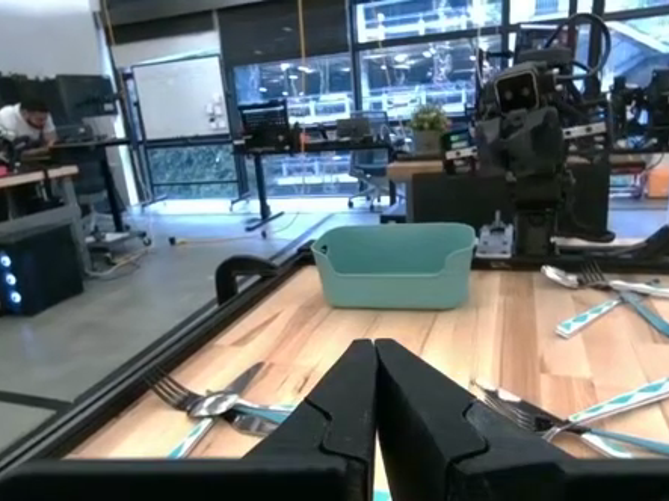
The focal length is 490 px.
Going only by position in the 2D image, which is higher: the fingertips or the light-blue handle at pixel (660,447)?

the fingertips

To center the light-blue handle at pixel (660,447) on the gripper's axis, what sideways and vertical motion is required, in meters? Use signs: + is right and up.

0.221, -0.173

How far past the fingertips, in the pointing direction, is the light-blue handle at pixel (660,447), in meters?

0.182

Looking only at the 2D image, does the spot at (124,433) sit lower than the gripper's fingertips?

yes

